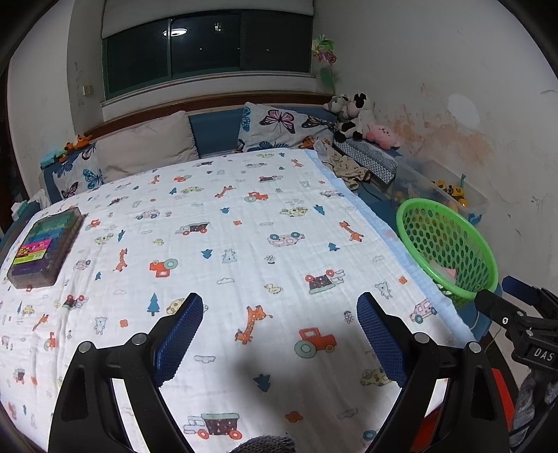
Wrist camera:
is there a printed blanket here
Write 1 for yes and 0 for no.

1

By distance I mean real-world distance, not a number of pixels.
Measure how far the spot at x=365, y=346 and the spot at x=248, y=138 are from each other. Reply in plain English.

I get 119.0 centimetres.

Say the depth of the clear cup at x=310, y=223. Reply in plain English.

No clear cup in view, so I can't say.

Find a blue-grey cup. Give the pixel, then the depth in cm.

I can't find the blue-grey cup in this picture.

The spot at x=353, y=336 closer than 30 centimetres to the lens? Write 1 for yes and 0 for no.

1

